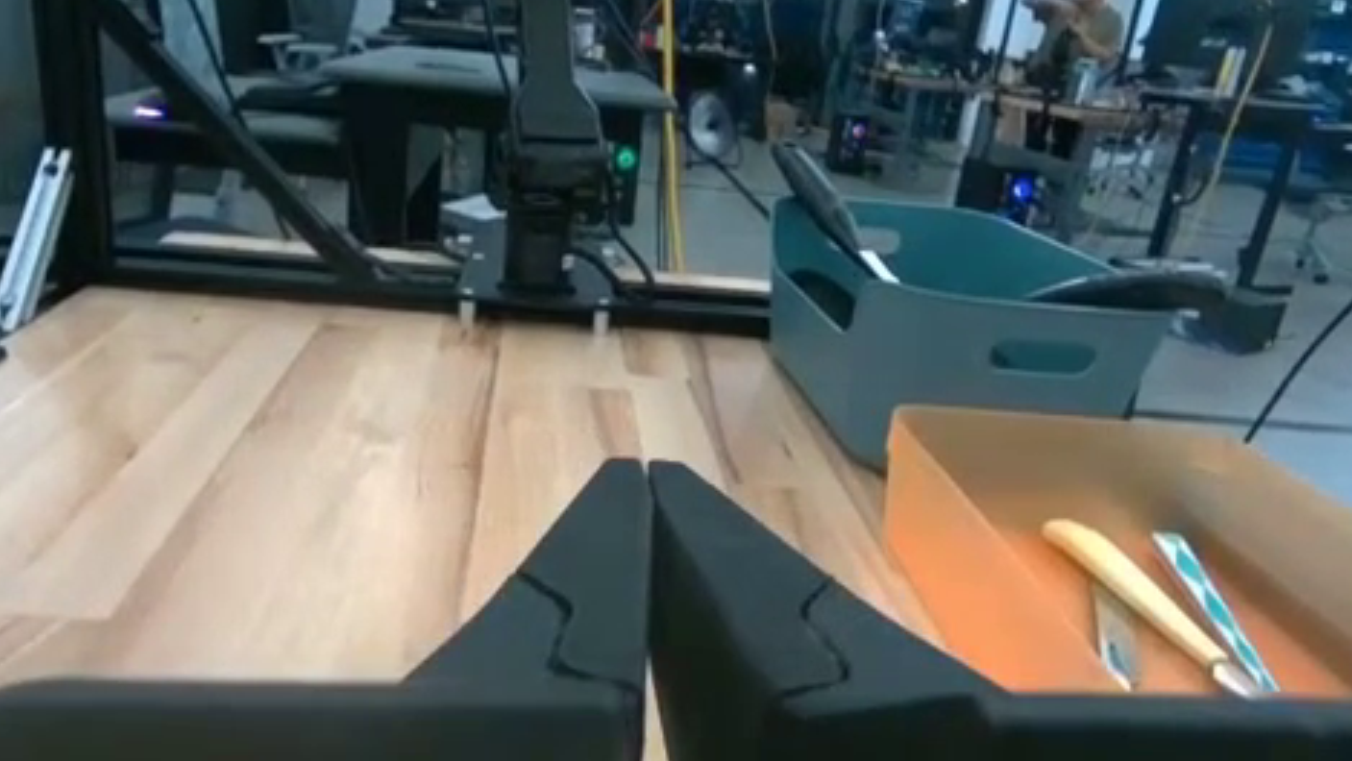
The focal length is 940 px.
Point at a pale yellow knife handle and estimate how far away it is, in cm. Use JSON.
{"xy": [1079, 540], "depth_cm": 46.4}
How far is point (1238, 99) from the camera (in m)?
4.105
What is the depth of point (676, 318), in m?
0.770
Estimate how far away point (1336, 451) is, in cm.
292.4
